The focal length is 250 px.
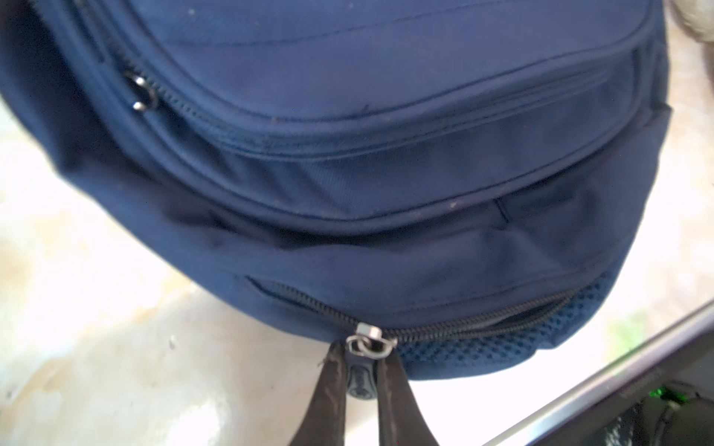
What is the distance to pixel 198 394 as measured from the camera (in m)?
0.11

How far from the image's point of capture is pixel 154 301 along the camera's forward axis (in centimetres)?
11.2

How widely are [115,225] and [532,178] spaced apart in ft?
0.62

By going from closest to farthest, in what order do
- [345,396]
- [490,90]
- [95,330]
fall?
[345,396]
[490,90]
[95,330]

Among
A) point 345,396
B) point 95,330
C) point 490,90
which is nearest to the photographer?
point 345,396

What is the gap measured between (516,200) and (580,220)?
0.03 m

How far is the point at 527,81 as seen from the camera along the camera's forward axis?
0.09m

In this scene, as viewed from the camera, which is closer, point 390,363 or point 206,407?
point 390,363

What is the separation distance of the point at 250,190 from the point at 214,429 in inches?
4.06

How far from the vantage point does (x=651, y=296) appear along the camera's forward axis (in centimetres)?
16.1

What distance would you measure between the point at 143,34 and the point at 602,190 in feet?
0.63

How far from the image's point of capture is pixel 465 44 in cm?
8.9

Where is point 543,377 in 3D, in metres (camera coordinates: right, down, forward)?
(0.107, 0.084, 0.143)

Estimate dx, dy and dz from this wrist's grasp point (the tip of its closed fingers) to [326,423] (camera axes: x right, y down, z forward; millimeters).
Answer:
(-7, -8, -39)

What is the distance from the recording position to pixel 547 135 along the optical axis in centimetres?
11.6

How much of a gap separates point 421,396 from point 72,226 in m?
0.18

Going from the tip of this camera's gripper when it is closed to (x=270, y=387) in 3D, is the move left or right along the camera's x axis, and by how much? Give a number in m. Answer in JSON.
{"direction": "left", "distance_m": 0.041}

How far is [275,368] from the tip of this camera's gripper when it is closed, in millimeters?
48

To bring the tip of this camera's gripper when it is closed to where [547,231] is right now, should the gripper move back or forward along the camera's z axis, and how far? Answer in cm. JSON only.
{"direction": "forward", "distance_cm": 2.1}

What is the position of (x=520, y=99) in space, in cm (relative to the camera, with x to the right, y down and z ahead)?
(6.3, -4.3, 9.6)

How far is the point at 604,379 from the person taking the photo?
0.14m

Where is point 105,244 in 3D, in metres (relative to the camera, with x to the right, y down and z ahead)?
(-0.111, 0.010, 0.111)

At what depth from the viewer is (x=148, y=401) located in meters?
0.11

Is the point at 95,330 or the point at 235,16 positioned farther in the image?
the point at 95,330

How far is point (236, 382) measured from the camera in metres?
0.12

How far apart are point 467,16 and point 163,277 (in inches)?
6.32

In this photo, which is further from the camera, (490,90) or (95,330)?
(95,330)
